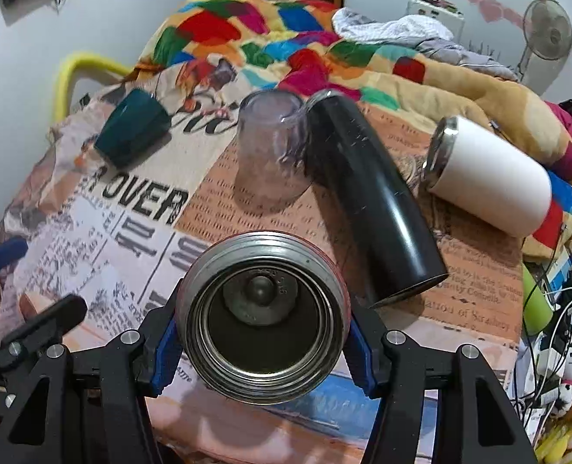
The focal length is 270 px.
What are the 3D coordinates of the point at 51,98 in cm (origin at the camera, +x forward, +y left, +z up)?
(74.4, 104.6, 59.9)

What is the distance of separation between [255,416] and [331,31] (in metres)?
1.025

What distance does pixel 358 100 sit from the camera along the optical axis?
0.491m

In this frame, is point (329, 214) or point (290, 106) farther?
point (329, 214)

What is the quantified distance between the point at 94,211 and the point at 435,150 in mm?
369

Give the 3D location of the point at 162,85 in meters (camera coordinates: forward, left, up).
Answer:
(0.521, 0.288, 0.349)

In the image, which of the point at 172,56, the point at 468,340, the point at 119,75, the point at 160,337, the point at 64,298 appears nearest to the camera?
the point at 160,337

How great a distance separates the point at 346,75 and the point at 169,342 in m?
0.632

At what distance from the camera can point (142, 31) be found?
1.090 metres

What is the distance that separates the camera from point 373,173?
0.190 metres

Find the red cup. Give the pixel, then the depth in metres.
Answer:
[263, 318], 0.108 metres

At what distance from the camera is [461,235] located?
230mm

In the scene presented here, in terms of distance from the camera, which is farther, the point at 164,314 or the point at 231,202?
the point at 231,202

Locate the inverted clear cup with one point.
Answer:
[272, 153]

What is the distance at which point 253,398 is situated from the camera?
89mm

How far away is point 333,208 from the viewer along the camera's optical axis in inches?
9.71

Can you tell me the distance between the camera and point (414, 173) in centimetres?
26.7

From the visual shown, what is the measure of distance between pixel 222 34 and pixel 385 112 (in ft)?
1.520

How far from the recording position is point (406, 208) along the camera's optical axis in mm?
174
